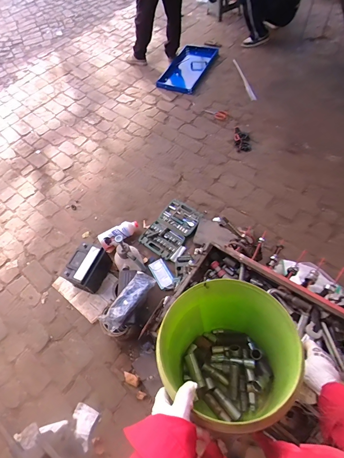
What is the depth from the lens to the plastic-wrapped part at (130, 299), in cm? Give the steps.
Edge pixels: (146, 274), (107, 333)
True span across the view ≈ 34.5 cm
Apparent span = √((146 - 107)² + (333 - 274)²) = 71 px
Focal length ≈ 280 px
Distance = focal length · true span / apparent span = 280 · 34.5 / 71 = 136.1 cm
